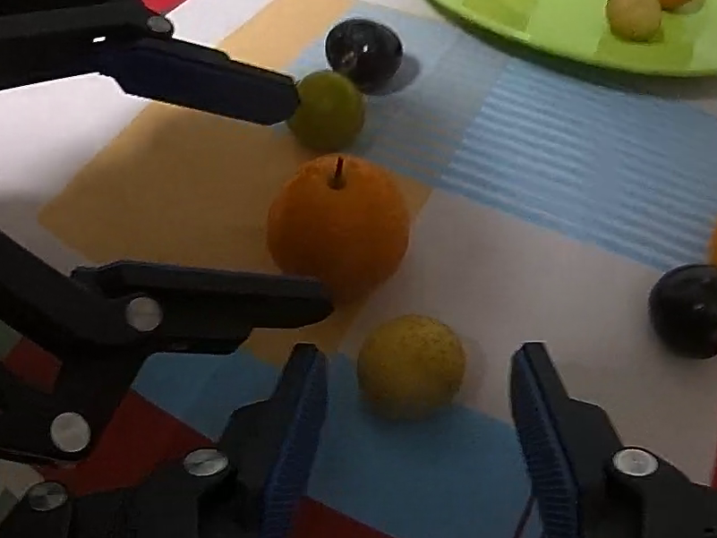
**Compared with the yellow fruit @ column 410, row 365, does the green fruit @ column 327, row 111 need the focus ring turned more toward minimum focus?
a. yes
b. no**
b.

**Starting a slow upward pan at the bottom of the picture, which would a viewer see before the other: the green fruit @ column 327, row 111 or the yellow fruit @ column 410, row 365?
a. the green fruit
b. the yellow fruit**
b.

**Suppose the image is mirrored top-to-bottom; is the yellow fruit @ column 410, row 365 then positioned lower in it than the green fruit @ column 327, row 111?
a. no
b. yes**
a.

